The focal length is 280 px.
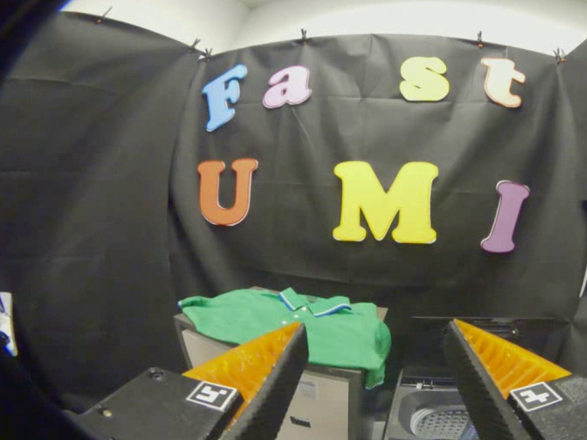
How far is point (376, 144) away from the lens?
920mm

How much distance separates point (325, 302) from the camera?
0.583 meters

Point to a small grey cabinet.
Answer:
(314, 430)

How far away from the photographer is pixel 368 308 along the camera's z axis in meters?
0.597

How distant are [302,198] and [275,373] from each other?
3.127 ft

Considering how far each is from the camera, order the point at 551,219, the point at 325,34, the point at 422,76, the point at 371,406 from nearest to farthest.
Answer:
the point at 371,406 → the point at 551,219 → the point at 422,76 → the point at 325,34

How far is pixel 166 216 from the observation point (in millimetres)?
1258

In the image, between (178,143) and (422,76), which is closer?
(422,76)

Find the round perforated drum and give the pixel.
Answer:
(439, 423)

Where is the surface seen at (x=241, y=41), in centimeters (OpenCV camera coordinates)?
(-46.8, -128.6, 141.4)

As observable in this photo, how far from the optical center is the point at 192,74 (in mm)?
1380

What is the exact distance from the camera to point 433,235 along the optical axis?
0.839m

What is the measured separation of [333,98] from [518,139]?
0.741m

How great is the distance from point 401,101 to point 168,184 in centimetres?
114.3

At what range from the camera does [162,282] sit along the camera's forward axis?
3.753ft

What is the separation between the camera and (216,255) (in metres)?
1.175

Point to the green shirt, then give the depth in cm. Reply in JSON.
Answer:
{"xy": [314, 325], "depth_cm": 49.1}

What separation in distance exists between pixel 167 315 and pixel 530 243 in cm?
153.9

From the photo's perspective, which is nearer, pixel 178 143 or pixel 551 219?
pixel 551 219

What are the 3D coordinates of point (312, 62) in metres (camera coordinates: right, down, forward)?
(0.023, -0.814, 1.070)
